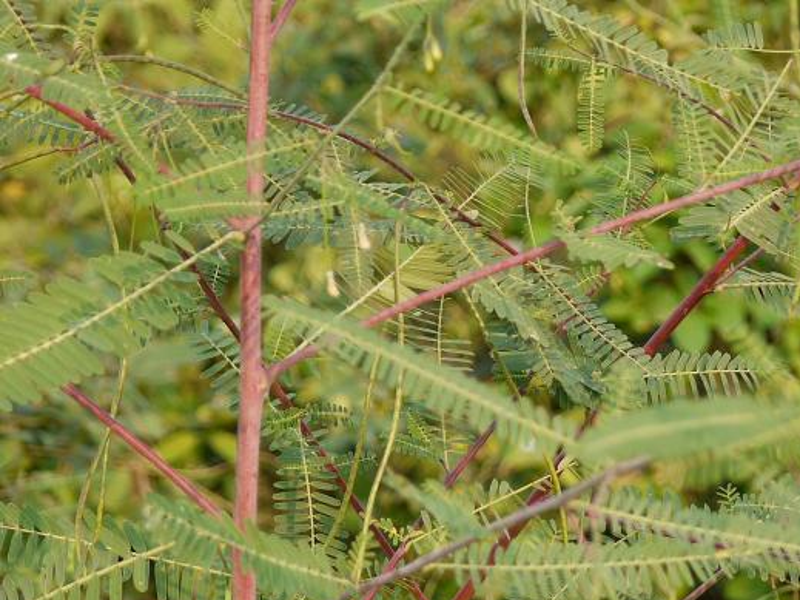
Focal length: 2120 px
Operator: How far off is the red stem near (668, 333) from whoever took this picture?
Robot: ~123.5 cm.
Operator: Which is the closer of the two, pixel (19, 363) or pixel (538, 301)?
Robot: Pixel (19, 363).
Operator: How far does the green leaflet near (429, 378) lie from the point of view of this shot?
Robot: ~96.7 cm.
